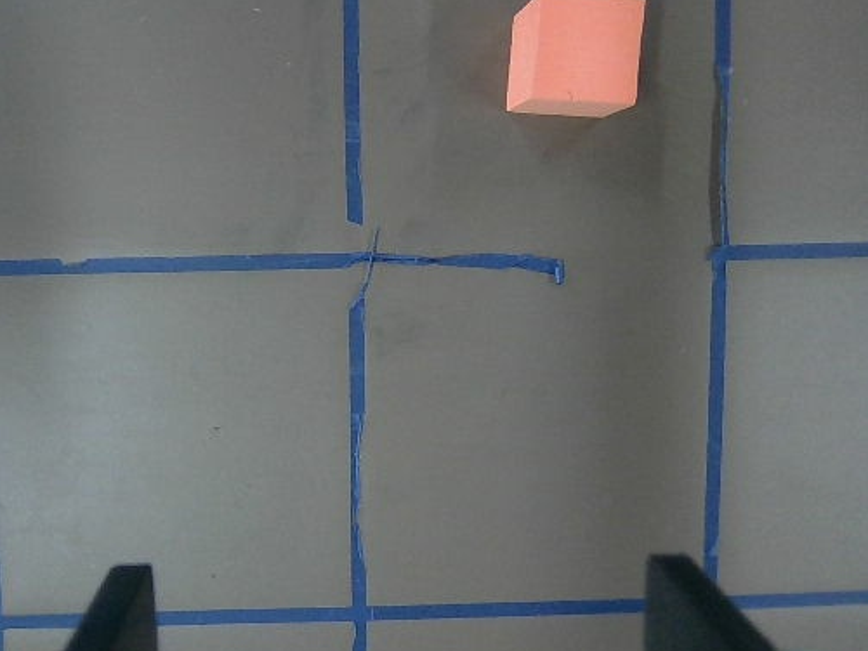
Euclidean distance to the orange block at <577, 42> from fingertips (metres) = 0.37
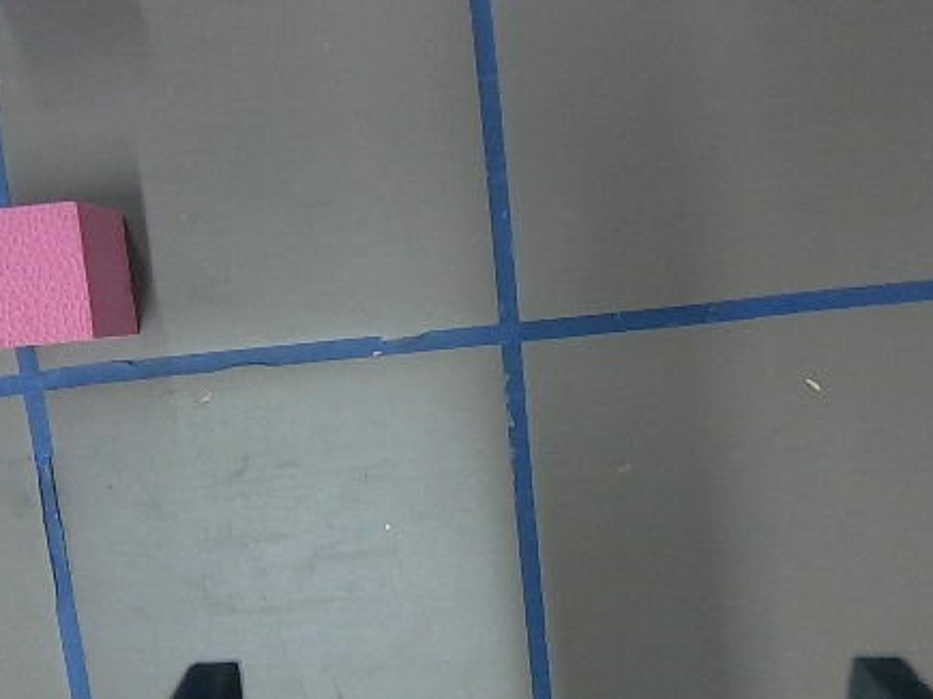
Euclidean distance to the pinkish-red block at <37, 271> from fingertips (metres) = 0.35
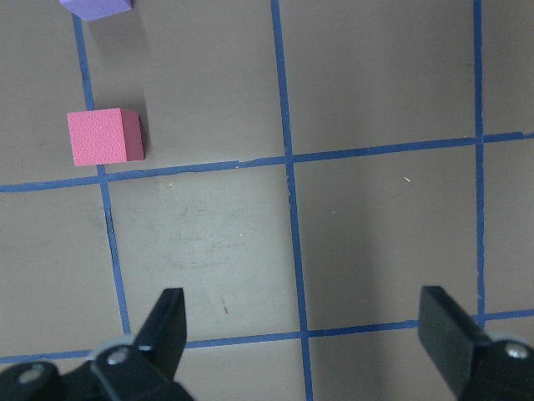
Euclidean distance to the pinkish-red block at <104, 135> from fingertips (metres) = 0.35
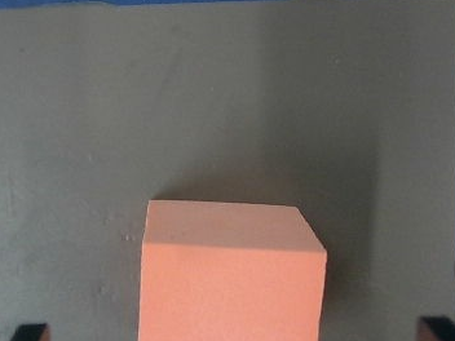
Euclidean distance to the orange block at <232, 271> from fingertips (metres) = 0.03
